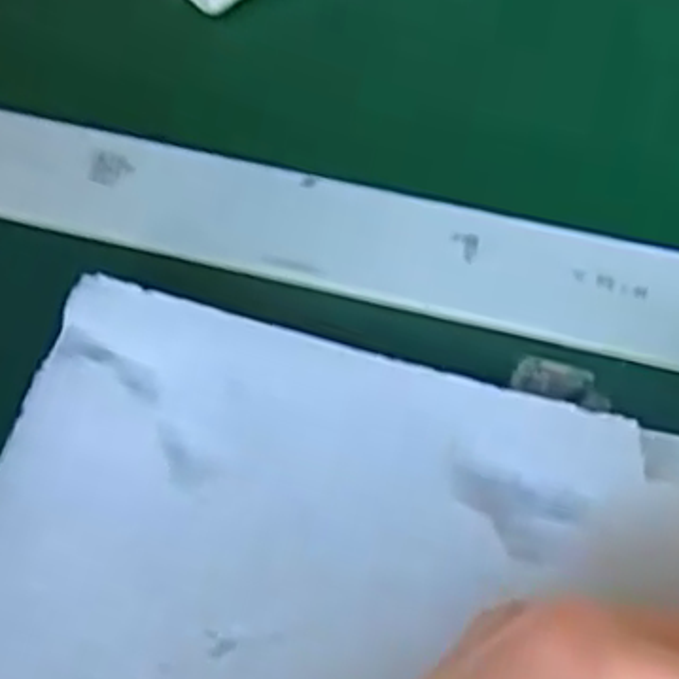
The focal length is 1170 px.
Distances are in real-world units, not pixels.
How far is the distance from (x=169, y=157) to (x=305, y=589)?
16.0 cm

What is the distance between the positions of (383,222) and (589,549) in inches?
5.07

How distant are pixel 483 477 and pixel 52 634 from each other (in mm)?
121

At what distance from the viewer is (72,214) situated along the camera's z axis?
0.390m

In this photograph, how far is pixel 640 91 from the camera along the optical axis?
26.57 inches

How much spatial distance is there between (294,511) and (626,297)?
12.3cm

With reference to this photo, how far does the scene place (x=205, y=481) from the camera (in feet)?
1.065

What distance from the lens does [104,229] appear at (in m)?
0.388

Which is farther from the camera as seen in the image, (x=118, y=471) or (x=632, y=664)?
(x=118, y=471)

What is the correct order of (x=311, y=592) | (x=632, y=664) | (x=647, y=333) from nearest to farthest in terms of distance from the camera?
(x=632, y=664) < (x=311, y=592) < (x=647, y=333)

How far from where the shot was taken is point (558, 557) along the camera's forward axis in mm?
309

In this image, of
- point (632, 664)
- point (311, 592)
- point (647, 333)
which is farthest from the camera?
point (647, 333)

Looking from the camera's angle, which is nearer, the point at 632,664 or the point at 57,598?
the point at 632,664

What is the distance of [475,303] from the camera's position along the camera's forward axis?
0.359m

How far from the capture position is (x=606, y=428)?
0.328 meters

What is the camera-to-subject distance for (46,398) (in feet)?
1.100

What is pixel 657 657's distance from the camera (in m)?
0.241

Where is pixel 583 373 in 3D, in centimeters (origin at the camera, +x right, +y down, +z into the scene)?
(7.3, 1.0, 34.6)

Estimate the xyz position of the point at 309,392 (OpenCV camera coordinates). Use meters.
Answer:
(-0.009, 0.015, 0.335)

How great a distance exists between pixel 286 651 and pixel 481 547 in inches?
2.28

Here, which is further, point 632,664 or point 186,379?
point 186,379

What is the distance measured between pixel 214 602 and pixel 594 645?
4.43 inches

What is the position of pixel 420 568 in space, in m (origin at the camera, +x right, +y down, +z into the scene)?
(0.022, 0.061, 0.311)
